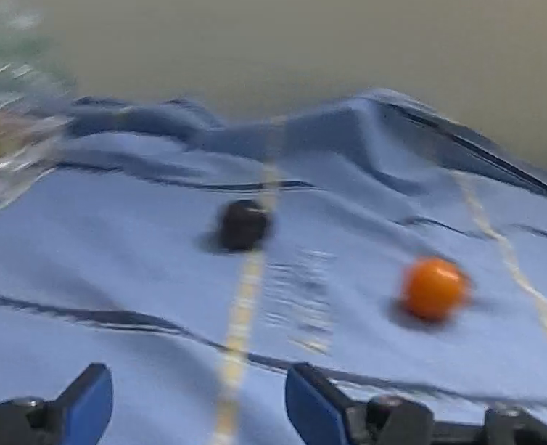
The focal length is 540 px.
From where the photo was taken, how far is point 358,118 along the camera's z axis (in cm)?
39.7

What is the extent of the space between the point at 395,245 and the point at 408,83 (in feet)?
0.597

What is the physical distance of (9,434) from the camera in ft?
0.271

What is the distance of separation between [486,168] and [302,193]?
19.5 centimetres

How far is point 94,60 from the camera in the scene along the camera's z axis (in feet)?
1.324

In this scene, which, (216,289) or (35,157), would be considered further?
(35,157)

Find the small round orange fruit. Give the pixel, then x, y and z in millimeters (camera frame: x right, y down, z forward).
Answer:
[433,287], at (73, 29, 238)

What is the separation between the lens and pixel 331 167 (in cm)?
39.1

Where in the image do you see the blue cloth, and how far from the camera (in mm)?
[48,302], 217 mm

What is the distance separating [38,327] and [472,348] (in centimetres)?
18.9

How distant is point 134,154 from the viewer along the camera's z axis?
0.362m

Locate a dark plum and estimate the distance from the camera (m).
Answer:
[242, 223], 0.277 m

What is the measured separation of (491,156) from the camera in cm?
43.9

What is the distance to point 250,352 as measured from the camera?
20.8 cm

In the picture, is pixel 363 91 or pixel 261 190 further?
pixel 363 91

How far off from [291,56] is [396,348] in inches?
10.57

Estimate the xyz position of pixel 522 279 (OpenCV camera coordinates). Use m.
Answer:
(0.147, 0.032, 0.293)

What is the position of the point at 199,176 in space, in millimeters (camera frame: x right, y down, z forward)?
(-50, -31, 360)

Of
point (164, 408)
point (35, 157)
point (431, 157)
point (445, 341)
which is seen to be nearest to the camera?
point (164, 408)

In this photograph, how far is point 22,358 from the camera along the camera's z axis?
0.608 ft
